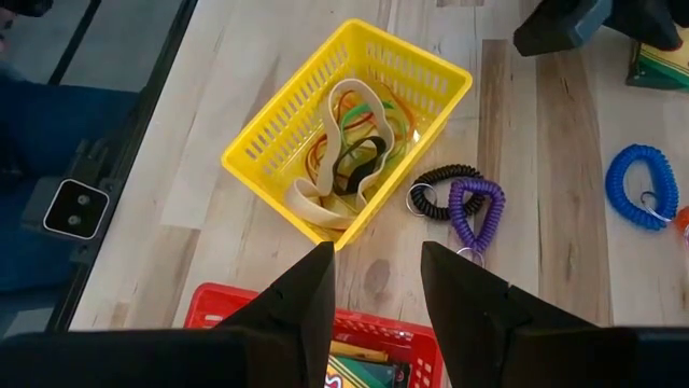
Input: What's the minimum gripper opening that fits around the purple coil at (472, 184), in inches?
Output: Around 1.5 inches, I'd say.
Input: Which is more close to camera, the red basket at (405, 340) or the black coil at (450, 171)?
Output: the red basket
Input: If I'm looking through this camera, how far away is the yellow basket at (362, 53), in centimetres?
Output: Roughly 28.4 centimetres from the viewpoint.
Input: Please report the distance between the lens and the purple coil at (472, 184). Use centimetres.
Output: Roughly 24.7 centimetres.
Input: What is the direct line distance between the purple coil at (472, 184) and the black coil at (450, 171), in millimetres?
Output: Approximately 25 millimetres.
